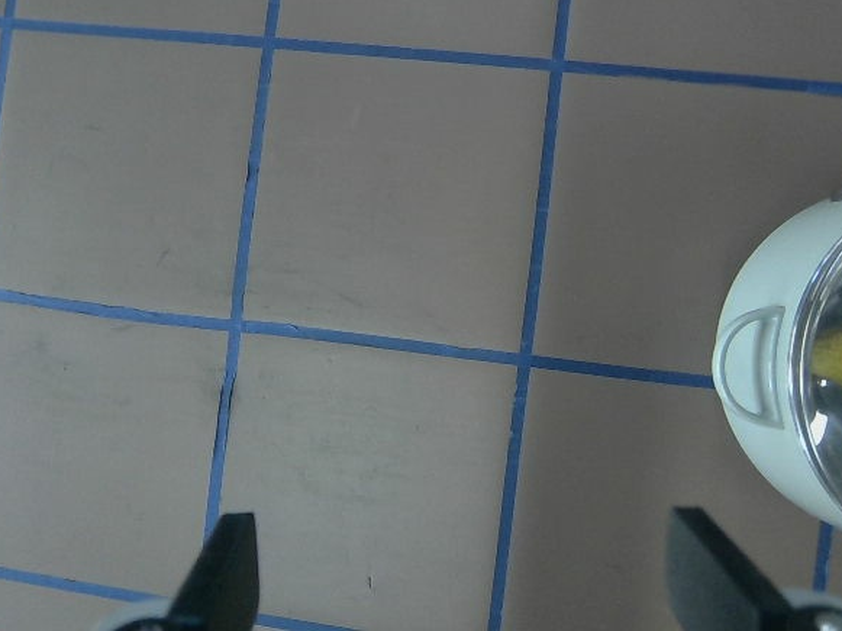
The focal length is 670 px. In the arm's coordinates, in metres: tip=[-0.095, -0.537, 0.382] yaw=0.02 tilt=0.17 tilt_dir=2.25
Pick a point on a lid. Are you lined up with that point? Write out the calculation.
Lid: pixel (826, 348)
Spot straight below the gripper: (470, 370)
Gap right in the picture ≈ 0.232 m
Gap up in the picture ≈ 0.022 m
Picture right, in the arm's axes = (cos(yaw), sin(yaw)) = (cos(0.02), sin(0.02)) = (1.000, 0.020)
Picture up, in the arm's axes = (-sin(yaw), cos(yaw)) = (-0.020, 1.000)
Move = gap right × picture right + gap up × picture up = 0.232 × (1.000, 0.020) + 0.022 × (-0.020, 1.000) = (0.232, 0.027) m
Target = tip + move = (-0.095, -0.537) + (0.232, 0.027) = (0.137, -0.510) m
Distance to move = √(0.232² + 0.027²) = 0.234 m
Lined up (within 0.02 m)? 0.234 ≥ 0.02, so no
